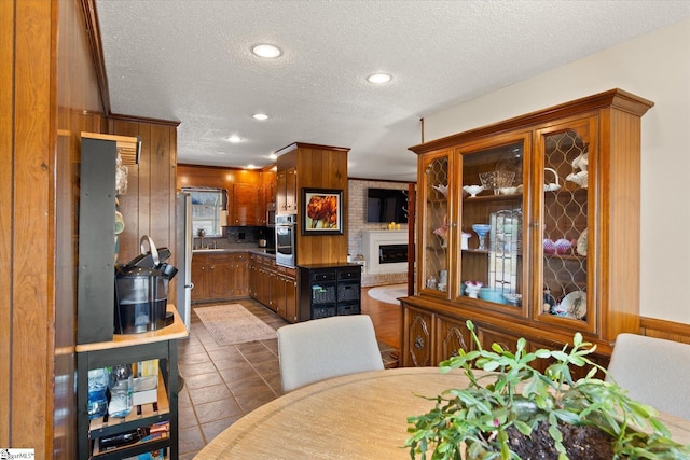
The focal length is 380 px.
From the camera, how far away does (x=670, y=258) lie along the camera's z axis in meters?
2.01

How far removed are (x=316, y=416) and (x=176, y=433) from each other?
3.82 ft

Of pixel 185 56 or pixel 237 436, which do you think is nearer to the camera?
pixel 237 436

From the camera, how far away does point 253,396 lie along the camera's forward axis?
3.07 metres

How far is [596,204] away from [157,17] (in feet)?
8.13

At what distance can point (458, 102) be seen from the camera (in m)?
3.21

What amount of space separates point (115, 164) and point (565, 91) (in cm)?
265

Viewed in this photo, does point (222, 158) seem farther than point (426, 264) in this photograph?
Yes

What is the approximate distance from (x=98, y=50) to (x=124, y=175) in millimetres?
756

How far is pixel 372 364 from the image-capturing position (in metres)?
1.79

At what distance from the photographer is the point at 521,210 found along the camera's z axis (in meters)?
2.50

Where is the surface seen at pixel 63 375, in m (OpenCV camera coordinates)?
(-0.98, 0.50, 1.33)

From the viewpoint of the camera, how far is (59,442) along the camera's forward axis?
4.22ft

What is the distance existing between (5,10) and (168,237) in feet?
10.1

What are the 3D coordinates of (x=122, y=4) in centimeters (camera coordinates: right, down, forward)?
(-106, -107, 182)

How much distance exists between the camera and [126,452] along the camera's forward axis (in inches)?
74.5

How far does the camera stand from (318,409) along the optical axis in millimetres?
1287

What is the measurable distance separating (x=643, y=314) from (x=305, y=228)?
3.70m

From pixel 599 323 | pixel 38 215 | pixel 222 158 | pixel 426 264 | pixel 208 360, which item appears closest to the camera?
pixel 38 215

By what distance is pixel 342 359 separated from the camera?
1716 mm

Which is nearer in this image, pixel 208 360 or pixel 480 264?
pixel 480 264

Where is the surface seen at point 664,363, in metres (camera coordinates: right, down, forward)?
(1.19, 0.50, 1.43)

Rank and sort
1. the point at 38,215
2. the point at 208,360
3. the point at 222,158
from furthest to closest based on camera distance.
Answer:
the point at 222,158
the point at 208,360
the point at 38,215
